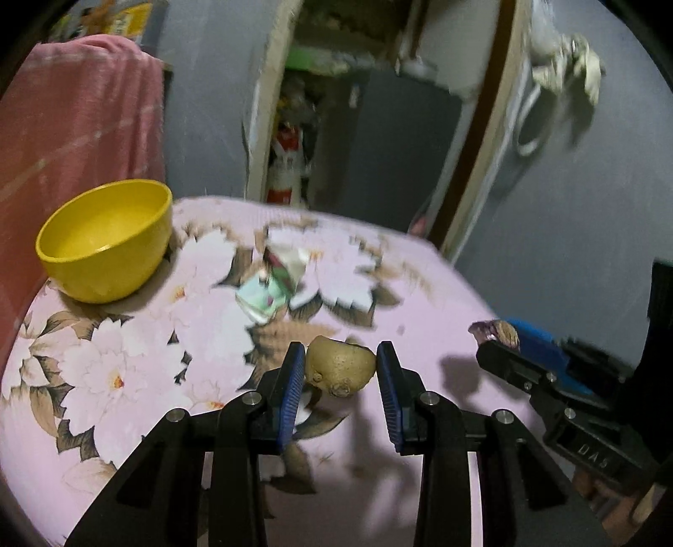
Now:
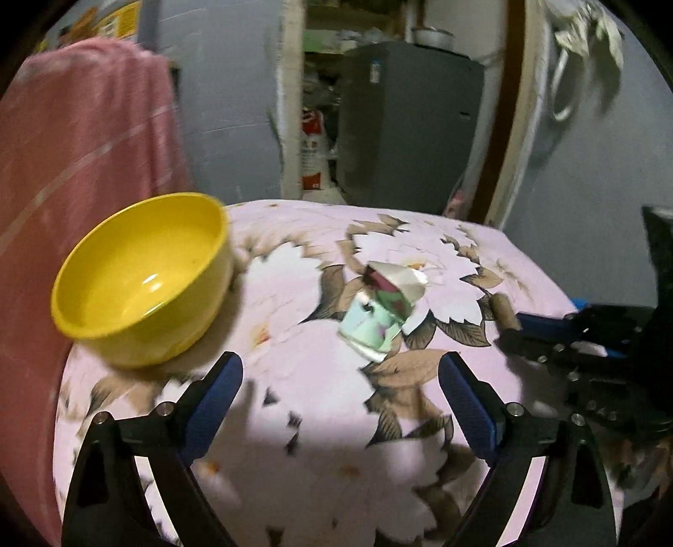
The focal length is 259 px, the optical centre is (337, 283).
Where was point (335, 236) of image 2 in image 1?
[254, 226]
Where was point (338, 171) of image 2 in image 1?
[309, 188]
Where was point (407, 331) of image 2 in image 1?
[293, 304]
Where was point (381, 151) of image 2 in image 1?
[348, 172]
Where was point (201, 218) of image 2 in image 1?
[155, 201]
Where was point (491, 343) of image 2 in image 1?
[377, 325]
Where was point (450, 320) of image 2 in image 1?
[338, 300]
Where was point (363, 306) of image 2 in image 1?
[260, 280]
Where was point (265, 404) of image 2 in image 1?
[168, 343]
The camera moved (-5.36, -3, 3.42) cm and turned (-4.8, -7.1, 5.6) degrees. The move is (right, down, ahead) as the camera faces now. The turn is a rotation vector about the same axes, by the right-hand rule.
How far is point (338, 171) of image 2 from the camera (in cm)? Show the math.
Same point in image 1: (309, 188)
Lens distortion: too large to triangulate
Depth by eye ~ 137.2 cm
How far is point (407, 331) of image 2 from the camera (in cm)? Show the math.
Same point in image 1: (293, 304)
Lens distortion: small
Corrected for the turn = (293, 304) rotated by (4.8, 7.1, -5.6) degrees = (327, 285)
Shift in x = 327 - 407 = -80 px
Pixels from centre = 327 - 337 = -10 px
Depth = (focal length * move right - pixels from centre * move ahead) / shift = (259 * (-5.36) - (-10) * 3.42) / (-80) = (-1388.24 - (-34.2)) / (-80) = -1354.04 / (-80) = 16.9 cm
